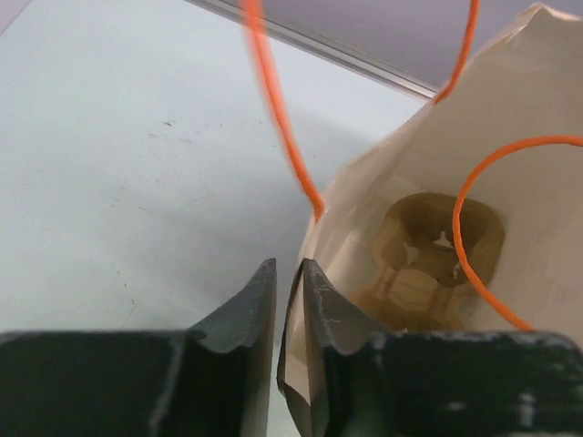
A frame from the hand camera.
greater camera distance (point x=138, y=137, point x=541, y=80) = point x=138, y=137
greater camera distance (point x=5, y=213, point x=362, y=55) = point x=362, y=55
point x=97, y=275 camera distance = 36 centimetres
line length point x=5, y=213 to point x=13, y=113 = 12 centimetres
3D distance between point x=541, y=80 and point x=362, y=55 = 35 centimetres
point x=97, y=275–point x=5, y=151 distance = 18 centimetres
